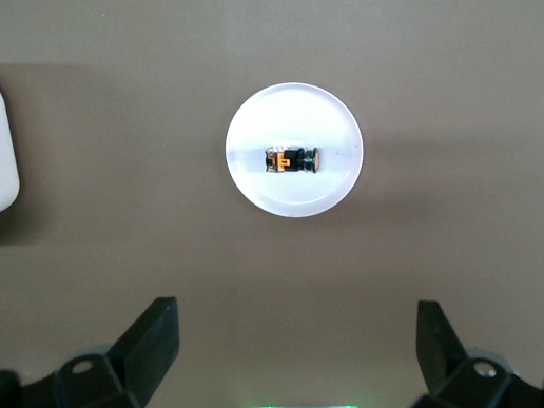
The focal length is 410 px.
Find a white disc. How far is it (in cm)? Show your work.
Location: (300, 115)
Endpoints: (226, 150), (362, 150)
Size in the image = 362 - 226 = 136 px
True size ≈ 18.5 cm
Distance = focal length * true size / size in the image = 410 * 18.5 / 136 = 55.8 cm
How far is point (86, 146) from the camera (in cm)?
56.9
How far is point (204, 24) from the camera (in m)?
0.532
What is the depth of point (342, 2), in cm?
52.5
